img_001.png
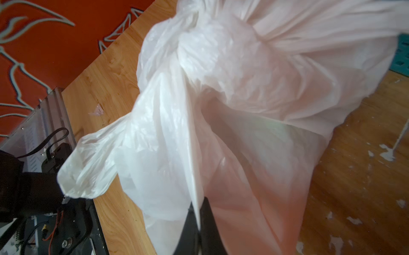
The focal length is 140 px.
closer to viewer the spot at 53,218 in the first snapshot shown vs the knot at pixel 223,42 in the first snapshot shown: the knot at pixel 223,42 in the first snapshot shown
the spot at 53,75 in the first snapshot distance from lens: 16.0 inches
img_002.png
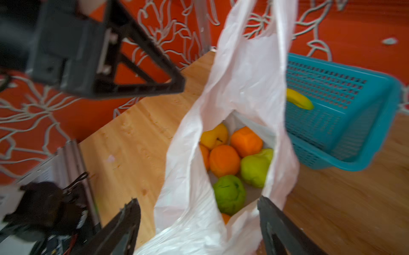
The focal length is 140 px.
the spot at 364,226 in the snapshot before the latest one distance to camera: 5.6 inches
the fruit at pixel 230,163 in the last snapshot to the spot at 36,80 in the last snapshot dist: 12.2 inches
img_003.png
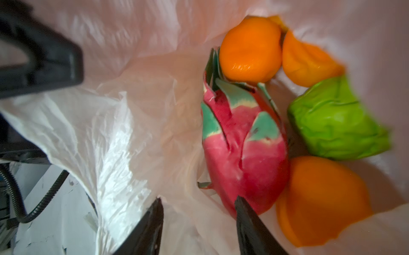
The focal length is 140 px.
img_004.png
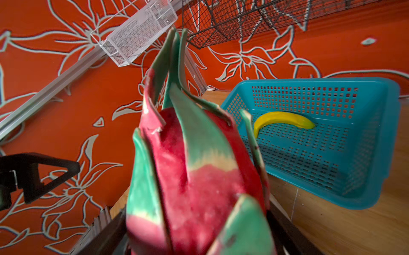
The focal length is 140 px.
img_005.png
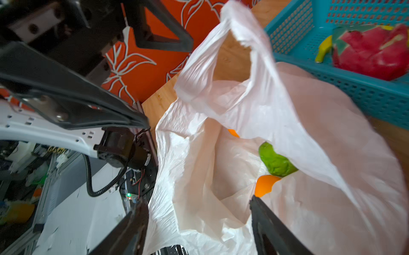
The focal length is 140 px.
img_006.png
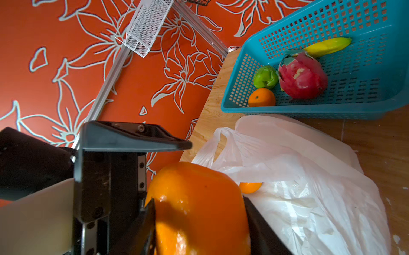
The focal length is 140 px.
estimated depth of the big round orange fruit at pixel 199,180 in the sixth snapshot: 3.0 inches
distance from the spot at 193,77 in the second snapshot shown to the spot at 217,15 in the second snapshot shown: 10.9 inches
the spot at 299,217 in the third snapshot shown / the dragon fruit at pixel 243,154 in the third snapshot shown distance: 2.3 inches
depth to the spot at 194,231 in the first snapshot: 2.6 inches
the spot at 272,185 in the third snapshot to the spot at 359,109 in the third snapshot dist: 3.0 inches
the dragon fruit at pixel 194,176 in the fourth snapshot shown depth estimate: 2.5 inches
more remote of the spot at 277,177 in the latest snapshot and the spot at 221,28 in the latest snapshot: the spot at 221,28 in the latest snapshot
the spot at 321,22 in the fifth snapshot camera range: 15.4 inches
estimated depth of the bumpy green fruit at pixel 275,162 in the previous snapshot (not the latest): 9.6 inches
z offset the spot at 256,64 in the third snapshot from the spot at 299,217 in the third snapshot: 2.0 inches
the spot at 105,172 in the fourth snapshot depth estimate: 24.0 inches
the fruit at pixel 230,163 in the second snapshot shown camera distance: 12.7 inches
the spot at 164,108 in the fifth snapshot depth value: 21.7 inches
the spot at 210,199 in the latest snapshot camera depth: 2.8 inches
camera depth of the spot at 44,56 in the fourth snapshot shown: 17.4 inches
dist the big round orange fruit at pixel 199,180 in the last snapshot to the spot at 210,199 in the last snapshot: 0.4 inches
